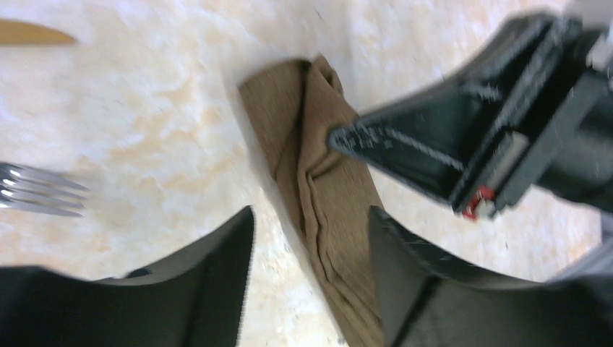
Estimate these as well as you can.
Question: Is the gold-bladed knife @ (19, 32) less than 30 cm from the gripper's fingertips? Write 1 for yes and 0 for no.
Answer: 1

Question: Is the cloth @ (296, 106) less than 6.2 cm from the gripper's fingertips? Write 1 for yes and 0 for no.
Answer: 0

Question: Is the silver fork @ (35, 191) less than 30 cm from the gripper's fingertips? Write 1 for yes and 0 for no.
Answer: 1

